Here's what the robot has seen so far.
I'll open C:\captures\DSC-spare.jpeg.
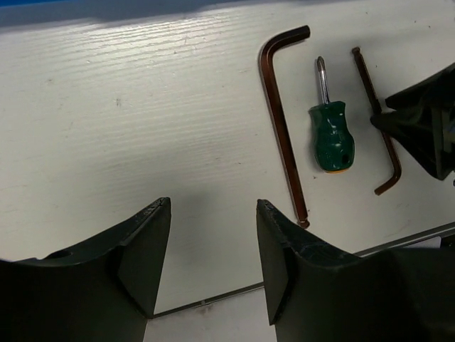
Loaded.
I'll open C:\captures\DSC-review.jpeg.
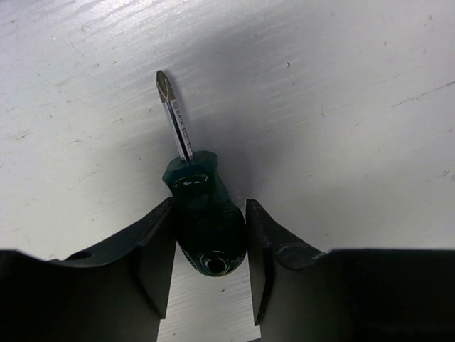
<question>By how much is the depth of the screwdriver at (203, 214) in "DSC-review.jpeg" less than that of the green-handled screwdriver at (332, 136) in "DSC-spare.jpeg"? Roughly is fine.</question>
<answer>108 millimeters</answer>
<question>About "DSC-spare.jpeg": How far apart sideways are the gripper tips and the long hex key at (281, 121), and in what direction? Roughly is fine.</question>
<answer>55 millimeters right</answer>
